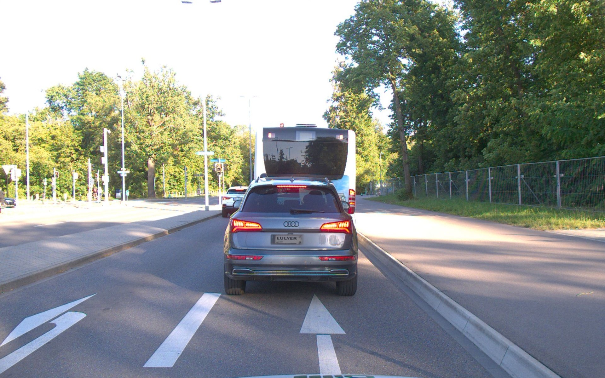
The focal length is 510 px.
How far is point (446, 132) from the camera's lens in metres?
35.9

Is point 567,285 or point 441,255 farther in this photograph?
point 441,255

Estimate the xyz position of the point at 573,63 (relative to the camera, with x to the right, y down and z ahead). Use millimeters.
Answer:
(10998, -4818, 20993)

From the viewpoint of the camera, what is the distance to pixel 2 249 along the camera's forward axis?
12394mm

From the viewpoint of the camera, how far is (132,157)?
77.8 metres

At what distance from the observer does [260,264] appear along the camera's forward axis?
6453 millimetres

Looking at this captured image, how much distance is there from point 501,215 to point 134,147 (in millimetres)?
56704

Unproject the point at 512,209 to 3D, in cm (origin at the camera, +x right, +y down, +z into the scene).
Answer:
(841, 91, 2085)

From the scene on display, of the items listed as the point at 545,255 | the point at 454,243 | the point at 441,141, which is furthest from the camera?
the point at 441,141

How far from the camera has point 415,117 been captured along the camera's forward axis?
1766 inches

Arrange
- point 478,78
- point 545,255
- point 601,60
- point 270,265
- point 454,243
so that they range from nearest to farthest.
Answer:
1. point 270,265
2. point 545,255
3. point 454,243
4. point 601,60
5. point 478,78

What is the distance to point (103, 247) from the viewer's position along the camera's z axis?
461 inches

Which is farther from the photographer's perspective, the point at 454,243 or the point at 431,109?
the point at 431,109

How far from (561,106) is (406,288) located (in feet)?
47.1

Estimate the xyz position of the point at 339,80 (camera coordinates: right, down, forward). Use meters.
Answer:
(2.69, -8.47, 43.01)

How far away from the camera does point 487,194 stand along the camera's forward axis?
29.5 m

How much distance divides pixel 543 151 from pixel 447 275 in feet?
61.2

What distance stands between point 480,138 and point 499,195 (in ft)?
31.9

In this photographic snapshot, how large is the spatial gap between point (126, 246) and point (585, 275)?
9904mm

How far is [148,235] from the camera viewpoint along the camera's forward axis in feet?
48.5

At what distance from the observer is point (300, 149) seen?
40.5 feet

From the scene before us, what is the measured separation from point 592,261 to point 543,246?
2023 mm

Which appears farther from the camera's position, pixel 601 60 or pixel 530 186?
pixel 530 186
